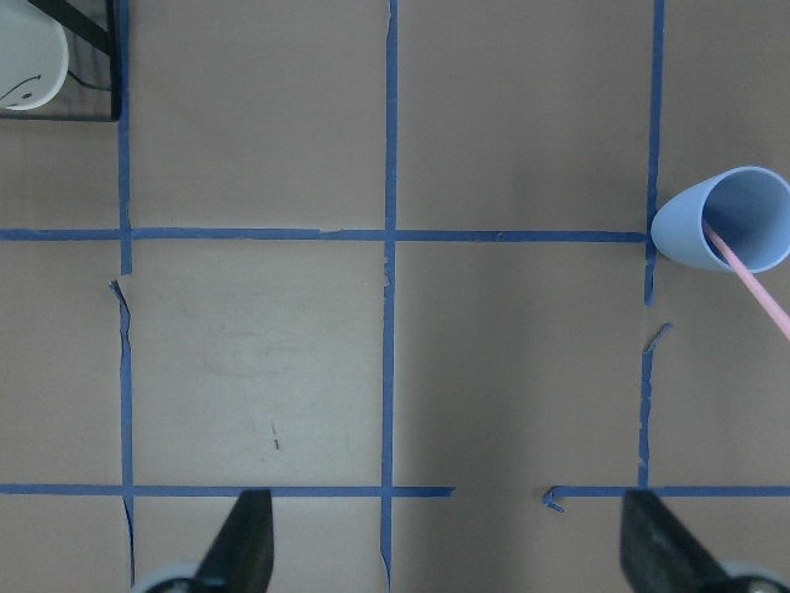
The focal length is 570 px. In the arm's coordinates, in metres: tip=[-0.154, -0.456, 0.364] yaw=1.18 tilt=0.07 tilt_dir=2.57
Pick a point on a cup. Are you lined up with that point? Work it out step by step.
Cup: at (744, 203)
Spot straight below the gripper: (407, 344)
Error right in the picture ≈ 0.274 m
Error up in the picture ≈ 0.119 m
Picture right, in the arm's axes = (cos(yaw), sin(yaw)) = (cos(1.18), sin(1.18)) = (0.381, 0.925)
Picture up, in the arm's axes = (-sin(yaw), cos(yaw)) = (-0.925, 0.381)
Move = error right × picture right + error up × picture up = 0.274 × (0.381, 0.925) + 0.119 × (-0.925, 0.381) = (-0.006, 0.299) m
Target = tip + move = (-0.154, -0.456) + (-0.006, 0.299) = (-0.160, -0.157) m
Distance to move = √((-0.006)² + 0.299²) = 0.299 m
Lined up (within 0.02 m)? 0.299 ≥ 0.02, so no
